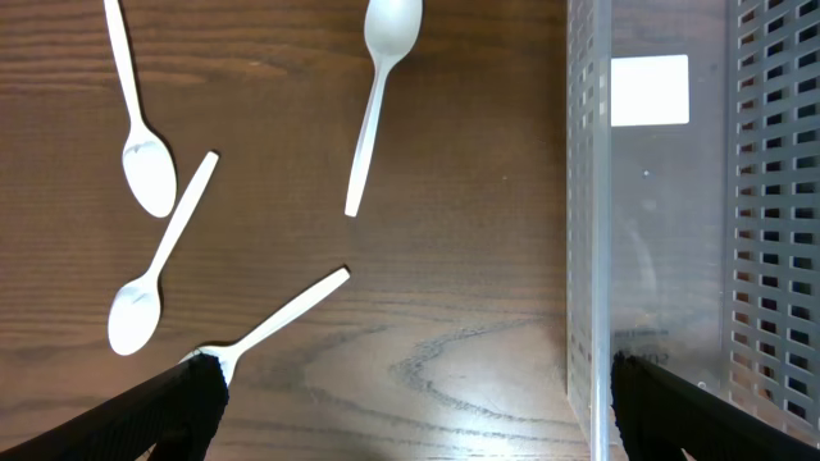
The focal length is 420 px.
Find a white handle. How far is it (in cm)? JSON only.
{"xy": [186, 205], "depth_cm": 30.2}
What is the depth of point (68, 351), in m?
0.315
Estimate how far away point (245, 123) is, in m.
0.298
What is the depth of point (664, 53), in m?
0.274
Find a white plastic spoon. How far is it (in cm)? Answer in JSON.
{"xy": [237, 347], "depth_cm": 30.4}
